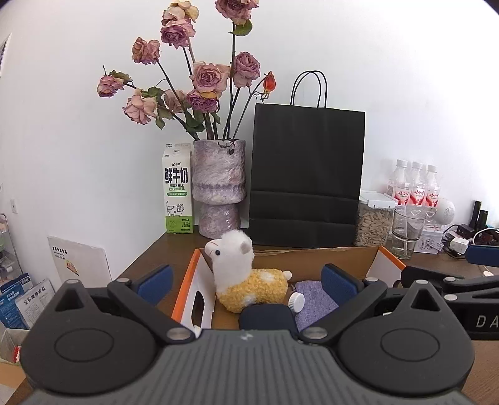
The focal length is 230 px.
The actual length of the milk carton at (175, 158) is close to 23.2 cm.
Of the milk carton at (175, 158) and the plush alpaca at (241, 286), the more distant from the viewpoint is the milk carton.
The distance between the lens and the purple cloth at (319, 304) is 31.3 cm.
